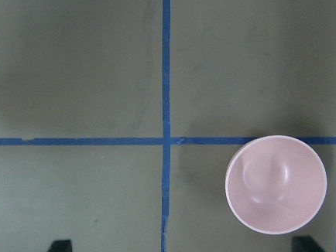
- Give the depth of the bowl at column 275, row 184 relative to the camera. Don't use digits.
- forty-eight centimetres
- How far is pixel column 162, row 14 from me, looking through this camera? Don't use digits.
- forty-five centimetres
- Let me know the depth of pixel column 136, row 156. Don't use digits.
- forty-seven centimetres
- How far off is pixel column 136, row 156 from the bowl at column 275, row 184? Don't use digits.
- nineteen centimetres
- Checking: how far is pixel column 175, row 172 from my camera right now? Don't use digits.
- forty-seven centimetres
- Depth estimate for pixel column 266, row 236, please. Don't use digits.
- forty-nine centimetres
- depth of pixel column 151, row 6
Don't use digits.
- forty-five centimetres
- Tell me how far into the scene pixel column 99, row 58 sits, measured from the camera. Don't use digits.
- forty-six centimetres
